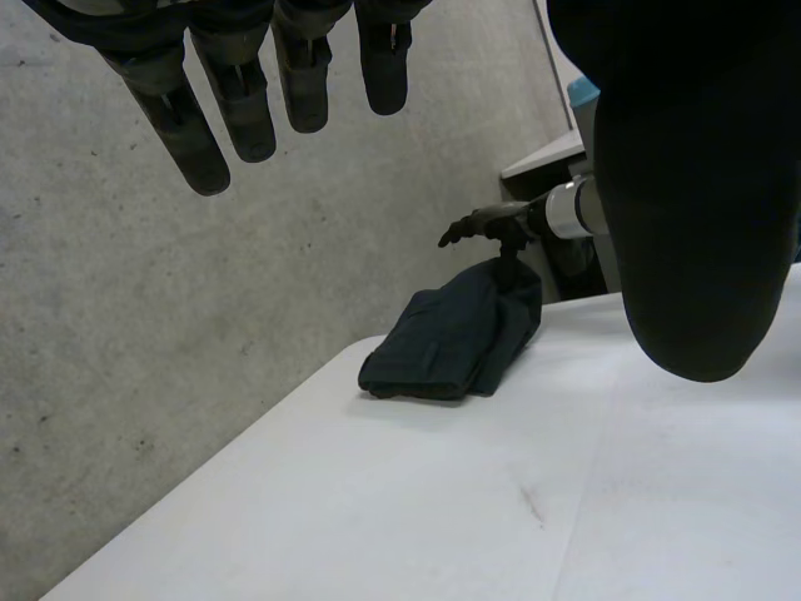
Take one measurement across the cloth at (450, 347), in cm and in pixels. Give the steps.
Real span: about 21.8 cm
Edges: (414, 396), (516, 260)
Span in pixels = sqrt((516 - 414)^2 + (396 - 260)^2) = 170 px
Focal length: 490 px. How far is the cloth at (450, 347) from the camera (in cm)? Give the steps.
Distance = focal length * real span / span in pixels = 490 * 21.8 / 170 = 62.8 cm
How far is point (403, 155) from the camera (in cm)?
125.2
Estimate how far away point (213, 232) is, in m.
0.778
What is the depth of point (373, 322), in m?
1.054
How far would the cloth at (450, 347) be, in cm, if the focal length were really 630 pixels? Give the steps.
Distance = focal length * real span / span in pixels = 630 * 21.8 / 170 = 80.8 cm
